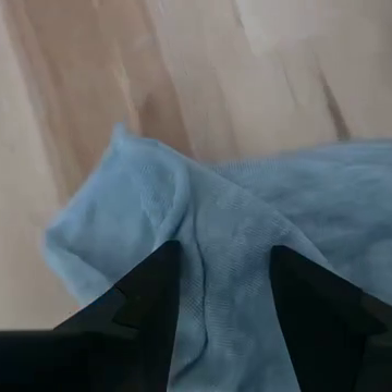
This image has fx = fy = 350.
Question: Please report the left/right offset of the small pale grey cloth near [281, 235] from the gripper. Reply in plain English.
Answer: The sideways correction needed to align the end effector with the small pale grey cloth near [281, 235] is 1.6 cm right.

